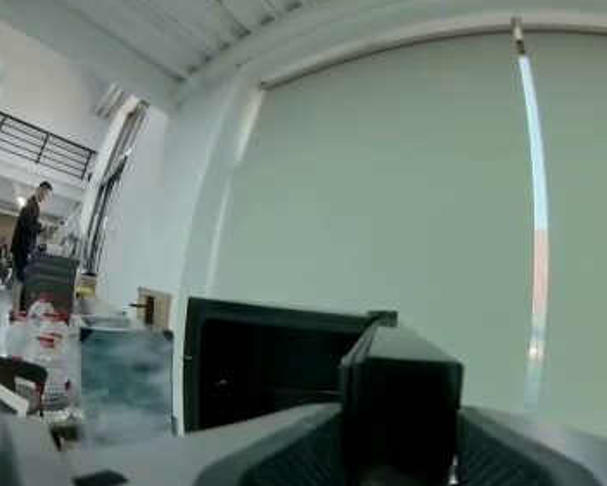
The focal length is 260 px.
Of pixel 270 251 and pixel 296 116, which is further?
pixel 296 116

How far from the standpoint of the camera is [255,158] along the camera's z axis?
178.9cm

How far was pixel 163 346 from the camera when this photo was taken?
1435 millimetres

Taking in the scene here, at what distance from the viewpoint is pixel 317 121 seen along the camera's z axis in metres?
1.517

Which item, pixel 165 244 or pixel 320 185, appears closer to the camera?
pixel 320 185

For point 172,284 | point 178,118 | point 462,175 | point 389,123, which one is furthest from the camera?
point 178,118

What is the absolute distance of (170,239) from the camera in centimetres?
179.7

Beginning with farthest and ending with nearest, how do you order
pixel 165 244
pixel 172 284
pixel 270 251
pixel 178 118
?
pixel 178 118
pixel 165 244
pixel 172 284
pixel 270 251

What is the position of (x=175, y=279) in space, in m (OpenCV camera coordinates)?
(-0.784, 0.202, 1.628)

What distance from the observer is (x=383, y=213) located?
3.584 ft

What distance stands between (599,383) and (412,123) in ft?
4.367

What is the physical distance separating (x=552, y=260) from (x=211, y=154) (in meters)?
1.921

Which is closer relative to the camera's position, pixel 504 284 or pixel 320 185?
pixel 504 284

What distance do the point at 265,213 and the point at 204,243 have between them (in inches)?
17.58

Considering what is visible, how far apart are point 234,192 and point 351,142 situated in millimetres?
880

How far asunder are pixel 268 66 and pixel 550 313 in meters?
2.254

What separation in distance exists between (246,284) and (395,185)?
3.171 ft

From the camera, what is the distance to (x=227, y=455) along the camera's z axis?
0.063 meters

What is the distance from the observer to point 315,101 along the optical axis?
158.7 cm

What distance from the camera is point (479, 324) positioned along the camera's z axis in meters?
0.735

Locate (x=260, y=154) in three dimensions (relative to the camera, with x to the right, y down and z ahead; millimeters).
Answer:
(-295, -569, 1763)

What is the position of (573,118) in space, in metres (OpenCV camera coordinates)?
(1.023, -0.573, 0.644)

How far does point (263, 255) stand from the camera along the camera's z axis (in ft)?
4.896
